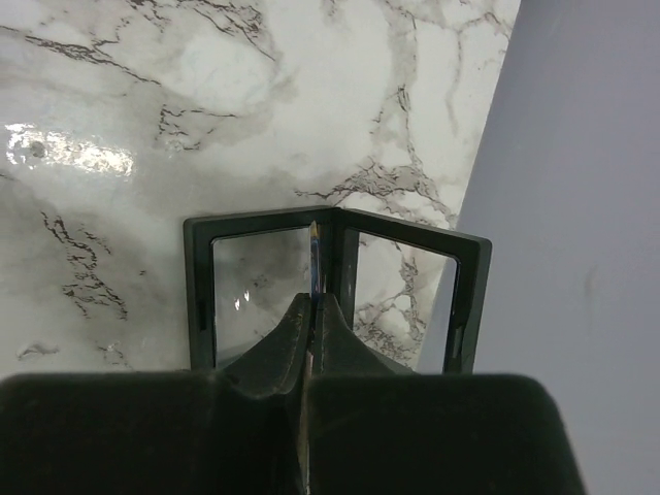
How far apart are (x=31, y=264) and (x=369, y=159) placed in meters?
0.143

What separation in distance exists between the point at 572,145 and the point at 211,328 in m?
0.257

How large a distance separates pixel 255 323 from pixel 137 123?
0.091 metres

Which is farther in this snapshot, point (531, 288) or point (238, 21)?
point (531, 288)

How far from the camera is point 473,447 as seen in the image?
30 millimetres

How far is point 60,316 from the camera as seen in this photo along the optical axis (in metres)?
0.125

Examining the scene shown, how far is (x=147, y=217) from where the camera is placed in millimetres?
136

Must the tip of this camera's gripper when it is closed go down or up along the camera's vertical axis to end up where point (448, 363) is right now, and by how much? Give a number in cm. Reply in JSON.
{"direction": "down", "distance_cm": 2.1}

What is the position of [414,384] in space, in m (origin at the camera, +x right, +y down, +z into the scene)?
(0.007, 0.011, 0.034)

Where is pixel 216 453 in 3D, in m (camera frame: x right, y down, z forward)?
(-0.011, 0.019, 0.038)

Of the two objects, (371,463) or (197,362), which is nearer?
(371,463)

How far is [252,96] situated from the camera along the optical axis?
0.151 m

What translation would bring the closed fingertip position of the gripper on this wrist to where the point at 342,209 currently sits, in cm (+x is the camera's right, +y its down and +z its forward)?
(1.0, -3.7, 2.7)

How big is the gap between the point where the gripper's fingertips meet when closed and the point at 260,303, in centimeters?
3.6

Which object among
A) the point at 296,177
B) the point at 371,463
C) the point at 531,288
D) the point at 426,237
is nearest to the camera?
the point at 371,463

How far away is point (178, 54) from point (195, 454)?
0.132 meters

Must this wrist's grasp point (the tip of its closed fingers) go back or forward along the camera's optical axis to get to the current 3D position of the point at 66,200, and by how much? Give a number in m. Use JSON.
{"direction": "back", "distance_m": 0.030}

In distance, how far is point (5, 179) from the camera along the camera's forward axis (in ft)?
0.356

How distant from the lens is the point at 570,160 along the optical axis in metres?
0.269

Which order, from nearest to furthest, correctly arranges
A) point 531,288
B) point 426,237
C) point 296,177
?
1. point 426,237
2. point 296,177
3. point 531,288

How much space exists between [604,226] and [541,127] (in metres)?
0.083

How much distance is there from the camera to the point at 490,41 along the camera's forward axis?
0.246m

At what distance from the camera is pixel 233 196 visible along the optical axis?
0.509 feet

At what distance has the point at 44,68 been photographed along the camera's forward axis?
10.9cm

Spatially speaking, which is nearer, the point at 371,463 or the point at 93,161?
the point at 371,463

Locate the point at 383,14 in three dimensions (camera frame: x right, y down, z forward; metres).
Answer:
(0.023, -0.108, 0.184)

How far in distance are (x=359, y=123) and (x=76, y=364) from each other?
0.149 m
